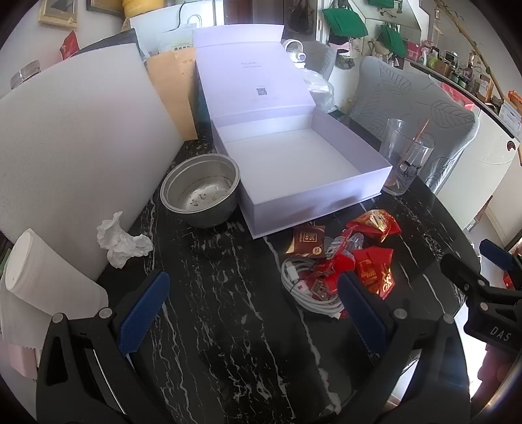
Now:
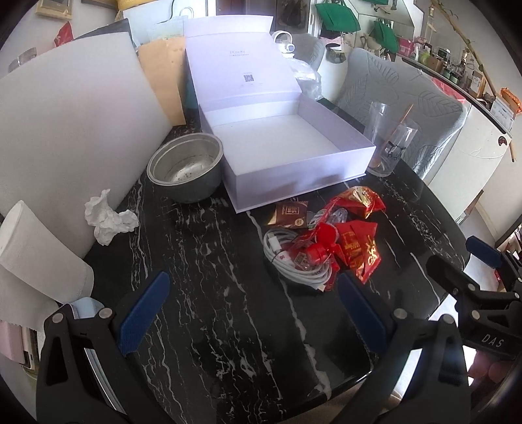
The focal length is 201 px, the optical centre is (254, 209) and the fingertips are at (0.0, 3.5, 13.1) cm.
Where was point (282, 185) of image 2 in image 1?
[299, 210]
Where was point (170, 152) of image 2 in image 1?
[184, 173]
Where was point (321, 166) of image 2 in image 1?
[339, 190]
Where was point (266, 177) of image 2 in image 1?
[284, 205]
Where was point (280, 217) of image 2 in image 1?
[298, 245]
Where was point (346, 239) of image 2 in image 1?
[362, 267]
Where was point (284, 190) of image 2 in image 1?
[302, 214]
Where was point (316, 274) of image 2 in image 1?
[333, 304]
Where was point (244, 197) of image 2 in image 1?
[262, 223]
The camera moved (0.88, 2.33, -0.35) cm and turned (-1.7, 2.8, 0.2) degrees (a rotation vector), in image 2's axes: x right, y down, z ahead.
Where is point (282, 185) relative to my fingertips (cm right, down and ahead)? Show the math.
In image 1: (299, 210)
Lens distortion: small
Without the rotation = (299, 210) rotated by (1.7, -2.8, -0.2) degrees = (289, 204)
Parallax in y = 204 - 185 = 19 px
Pixels from centre = 204 - 209 = -5 px
Depth = (focal length × move down - pixels from centre × move ahead) / parallax = (201 × 2.33 - (-5) × (-0.35)) / 19 = (468.33 - 1.75) / 19 = 466.58 / 19 = 24.6 cm
Right of the camera = (x - centre x) × depth / focal length = (282 - 254) × 24.6 / 201 = 3.4 cm
Down from the camera = (y - centre y) × depth / focal length = (185 - 209) × 24.6 / 201 = -2.9 cm
From the fingertips = (right, down, depth) - fingertips = (3.4, -2.9, 24.6) - (0.0, 3.5, 13.1) = (3.4, -6.4, 11.5) cm
Would the fingertips close on that exact spot? no
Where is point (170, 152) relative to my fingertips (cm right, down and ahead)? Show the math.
In image 1: (184, 173)
Lens distortion: too large to triangulate
Estimated depth ≈ 25.1 cm
Right of the camera ≈ -11.4 cm
Down from the camera ≈ -7.9 cm
From the fingertips = (right, down, depth) - fingertips = (-11.4, -7.9, 25.1) - (0.0, 3.5, 13.1) = (-11.4, -11.4, 12.0) cm
Would the fingertips close on that exact spot? no
